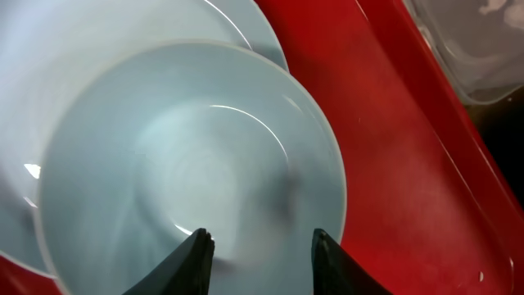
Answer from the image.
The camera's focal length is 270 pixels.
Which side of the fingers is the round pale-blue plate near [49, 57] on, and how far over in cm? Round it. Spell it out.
Left eleven centimetres.

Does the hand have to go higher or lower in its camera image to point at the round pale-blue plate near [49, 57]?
Up.

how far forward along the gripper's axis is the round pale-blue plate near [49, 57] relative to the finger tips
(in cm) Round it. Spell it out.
Eight centimetres.

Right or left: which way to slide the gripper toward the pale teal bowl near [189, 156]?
Left.

